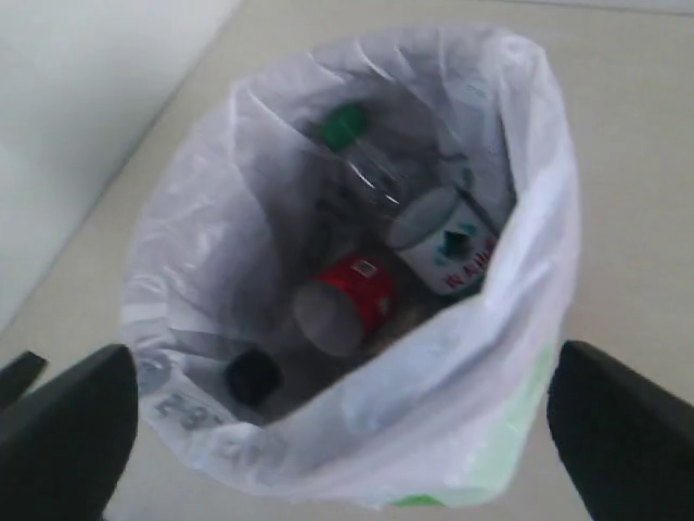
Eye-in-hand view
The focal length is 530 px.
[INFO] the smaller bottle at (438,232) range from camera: 14in
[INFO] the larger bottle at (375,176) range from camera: 15in
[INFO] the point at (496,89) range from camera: 10in
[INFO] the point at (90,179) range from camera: 31in
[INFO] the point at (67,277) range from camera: 31in
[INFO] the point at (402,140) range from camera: 15in
